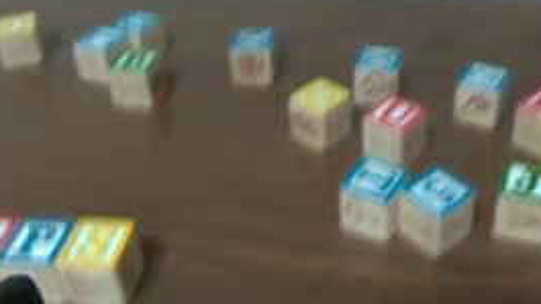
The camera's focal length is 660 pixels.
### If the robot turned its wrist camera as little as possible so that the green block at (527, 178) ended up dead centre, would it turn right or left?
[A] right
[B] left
[A] right

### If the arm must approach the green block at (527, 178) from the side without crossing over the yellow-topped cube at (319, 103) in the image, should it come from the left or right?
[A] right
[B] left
[A] right

